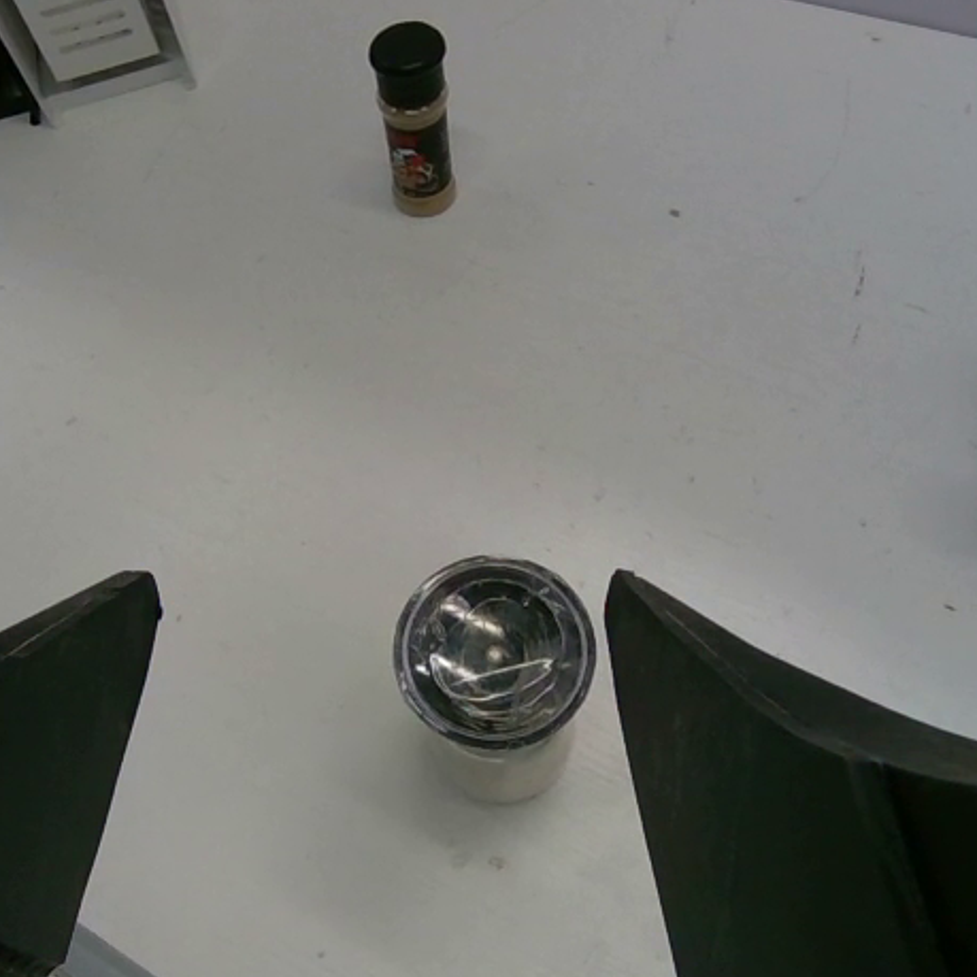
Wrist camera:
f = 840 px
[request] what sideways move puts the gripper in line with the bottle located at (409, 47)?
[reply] right 0.002 meters
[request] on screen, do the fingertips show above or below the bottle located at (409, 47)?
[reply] below
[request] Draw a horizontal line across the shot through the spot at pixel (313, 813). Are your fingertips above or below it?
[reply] above
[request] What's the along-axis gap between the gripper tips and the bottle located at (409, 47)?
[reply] 0.377 meters
